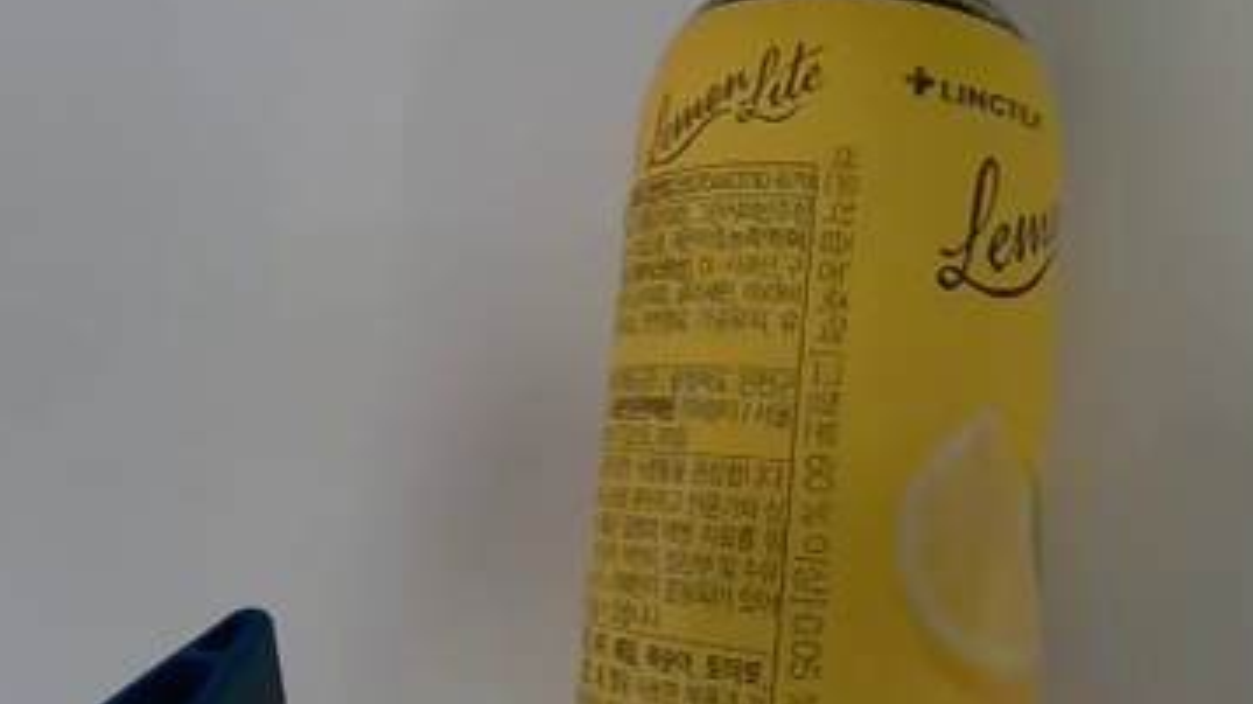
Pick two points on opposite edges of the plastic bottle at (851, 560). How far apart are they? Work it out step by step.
Real size ≈ 5.9 cm
Opposite edges: (592, 544), (1039, 572)
Size in pixels = √((1039 − 592)² + (572 − 544)²) = 448 px
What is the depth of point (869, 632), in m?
0.16
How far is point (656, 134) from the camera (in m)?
0.19
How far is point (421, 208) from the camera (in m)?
0.26
